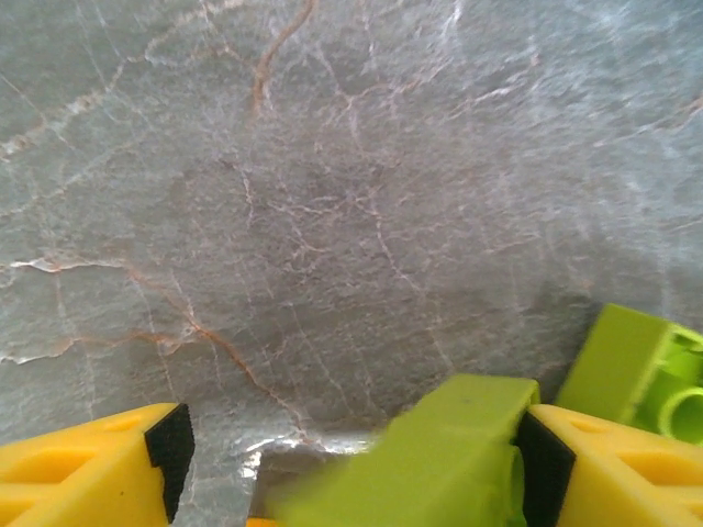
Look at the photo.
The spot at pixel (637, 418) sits 88 mm from the camera.
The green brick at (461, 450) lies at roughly 78 mm from the camera.
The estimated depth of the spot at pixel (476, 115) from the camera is 97 mm.
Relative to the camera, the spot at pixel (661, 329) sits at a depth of 85 mm.
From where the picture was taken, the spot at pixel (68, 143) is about 91 mm away.
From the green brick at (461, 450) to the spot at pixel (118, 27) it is 108 mm.
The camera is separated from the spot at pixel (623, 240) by 103 mm.
